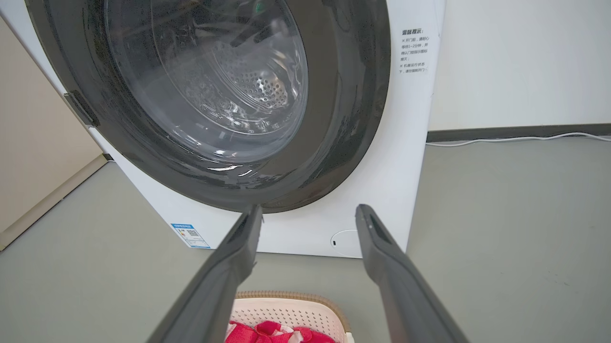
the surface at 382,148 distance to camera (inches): 13.7
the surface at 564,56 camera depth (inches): 23.3
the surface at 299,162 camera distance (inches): 14.1
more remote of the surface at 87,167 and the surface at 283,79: surface at 87,167
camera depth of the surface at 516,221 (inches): 21.3
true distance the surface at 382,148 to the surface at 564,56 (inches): 27.6
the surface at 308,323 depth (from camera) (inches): 16.2
